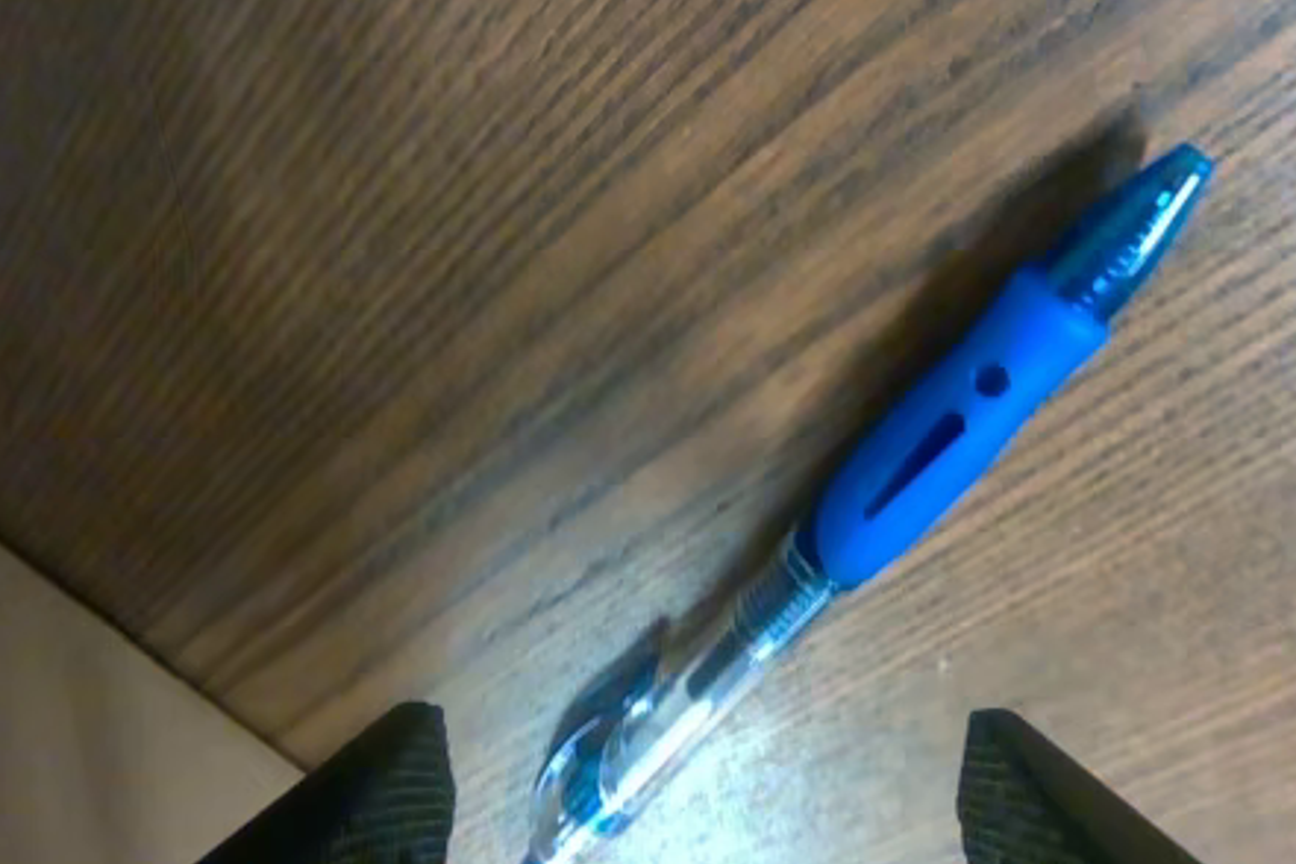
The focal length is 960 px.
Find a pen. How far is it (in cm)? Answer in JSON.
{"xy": [636, 724], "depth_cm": 13.5}
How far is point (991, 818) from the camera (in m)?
0.085
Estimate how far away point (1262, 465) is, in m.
0.104
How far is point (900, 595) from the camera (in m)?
0.122
